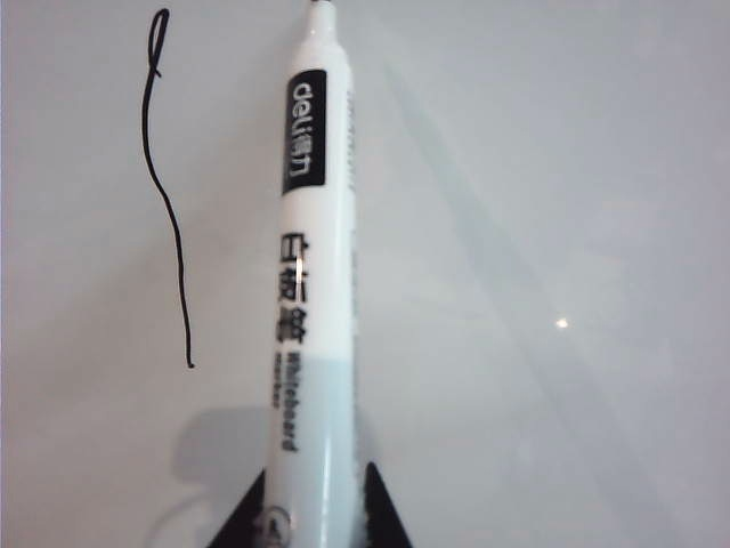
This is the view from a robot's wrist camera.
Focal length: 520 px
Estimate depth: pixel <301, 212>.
about 9.0 centimeters

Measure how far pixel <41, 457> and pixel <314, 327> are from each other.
about 28.7 centimeters

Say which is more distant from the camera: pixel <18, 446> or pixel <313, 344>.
pixel <18, 446>

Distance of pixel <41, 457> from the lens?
about 29.1 centimeters

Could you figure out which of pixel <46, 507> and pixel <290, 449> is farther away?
pixel <46, 507>

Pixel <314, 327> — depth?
about 8.5 centimeters

